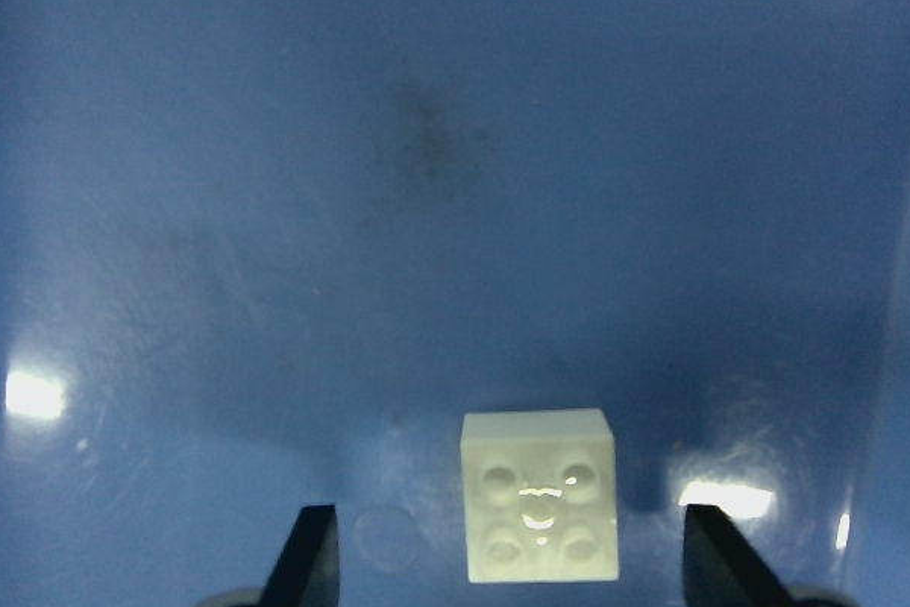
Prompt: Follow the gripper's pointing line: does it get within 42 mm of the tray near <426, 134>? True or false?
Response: False

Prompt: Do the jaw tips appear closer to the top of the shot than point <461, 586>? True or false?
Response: True

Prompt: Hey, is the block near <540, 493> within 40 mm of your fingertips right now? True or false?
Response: True

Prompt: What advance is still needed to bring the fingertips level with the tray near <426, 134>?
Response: 10 mm

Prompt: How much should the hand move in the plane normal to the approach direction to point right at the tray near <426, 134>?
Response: 20 mm left, 88 mm up

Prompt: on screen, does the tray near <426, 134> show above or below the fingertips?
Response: Above

